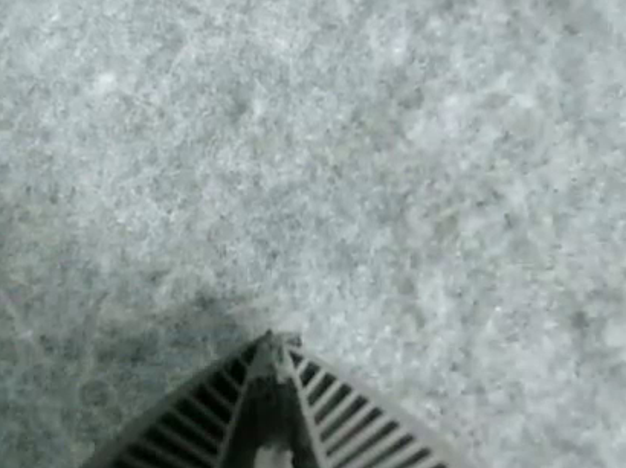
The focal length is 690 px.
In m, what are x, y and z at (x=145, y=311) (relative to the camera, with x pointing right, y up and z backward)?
(-0.035, -0.017, -0.146)

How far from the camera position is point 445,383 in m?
0.138

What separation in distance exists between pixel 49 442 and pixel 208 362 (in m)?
0.037

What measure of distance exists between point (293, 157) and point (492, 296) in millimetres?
51

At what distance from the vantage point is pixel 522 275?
14.0cm

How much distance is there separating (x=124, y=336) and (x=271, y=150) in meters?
0.050

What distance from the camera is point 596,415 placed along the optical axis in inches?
5.27

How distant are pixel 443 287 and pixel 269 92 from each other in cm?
5.6

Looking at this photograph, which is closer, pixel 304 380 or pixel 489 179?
pixel 304 380

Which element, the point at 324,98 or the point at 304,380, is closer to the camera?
the point at 304,380

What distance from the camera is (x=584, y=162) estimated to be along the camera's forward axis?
14.3cm

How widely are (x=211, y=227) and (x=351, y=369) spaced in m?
0.042

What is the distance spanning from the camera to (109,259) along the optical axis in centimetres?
14.8

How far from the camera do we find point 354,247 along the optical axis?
144 mm

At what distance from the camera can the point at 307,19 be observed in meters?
0.154

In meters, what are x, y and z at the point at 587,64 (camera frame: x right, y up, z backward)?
(0.057, 0.035, -0.146)

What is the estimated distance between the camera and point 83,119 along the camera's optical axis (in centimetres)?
15.4

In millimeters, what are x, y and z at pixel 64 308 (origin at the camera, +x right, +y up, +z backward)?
(-53, -16, -147)

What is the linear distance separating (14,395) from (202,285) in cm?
4.6

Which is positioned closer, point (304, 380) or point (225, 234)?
point (304, 380)

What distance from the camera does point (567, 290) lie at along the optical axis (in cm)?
13.8
